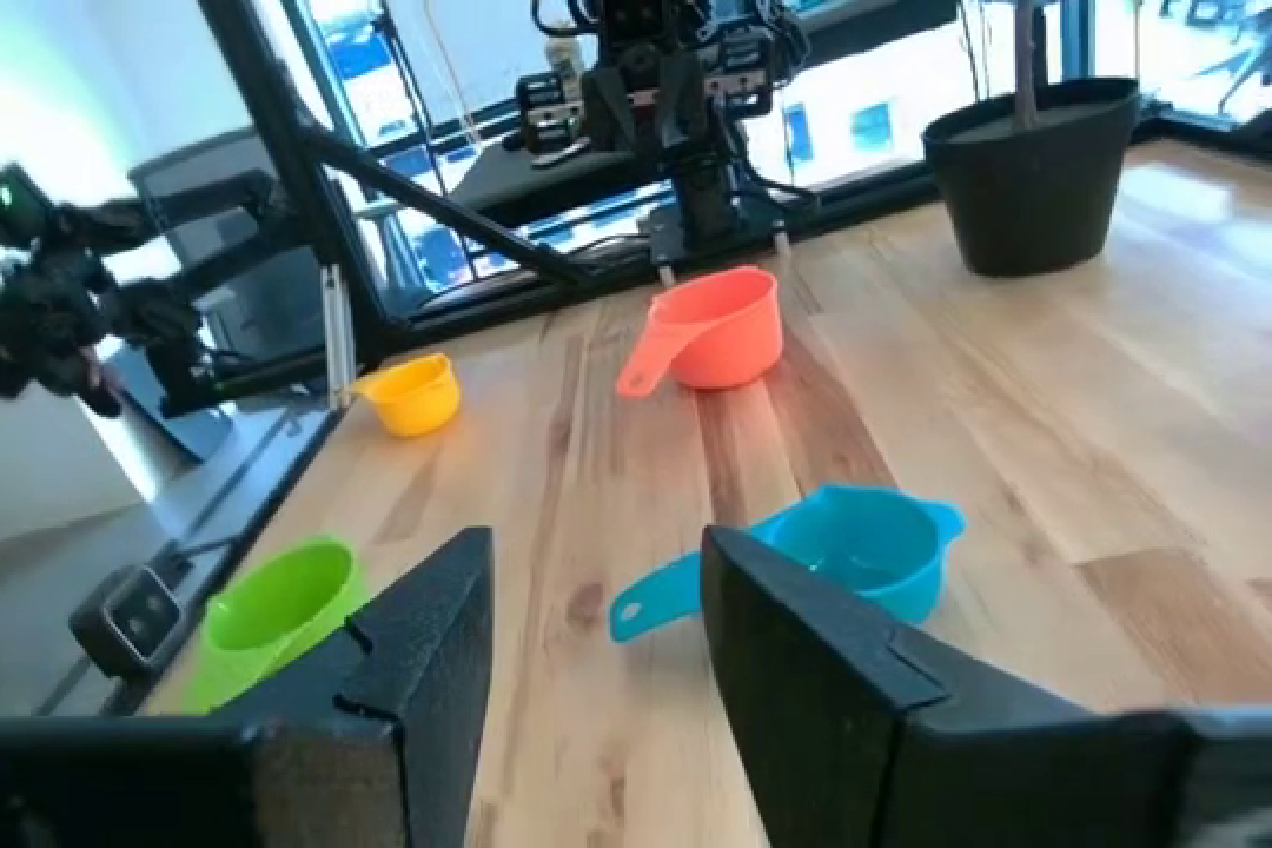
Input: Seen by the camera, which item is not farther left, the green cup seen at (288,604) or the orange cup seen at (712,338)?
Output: the orange cup
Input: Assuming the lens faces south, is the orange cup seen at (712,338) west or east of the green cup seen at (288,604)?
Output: west
